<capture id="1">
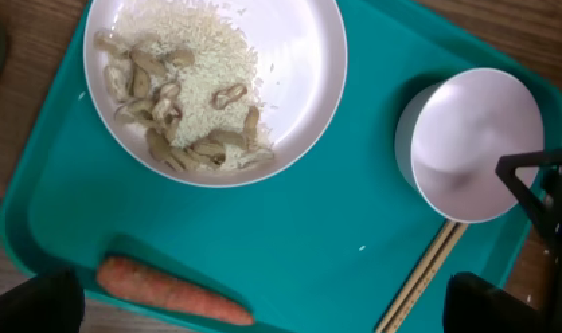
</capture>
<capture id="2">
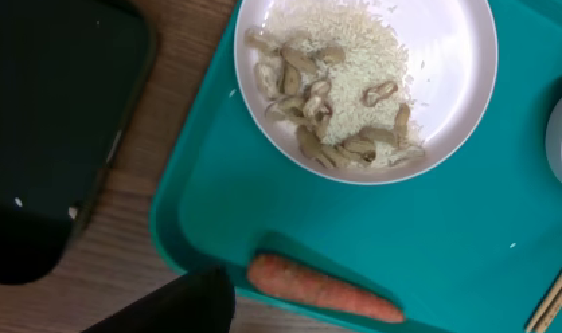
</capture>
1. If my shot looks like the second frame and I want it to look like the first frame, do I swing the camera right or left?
right
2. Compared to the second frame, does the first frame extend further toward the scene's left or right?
right
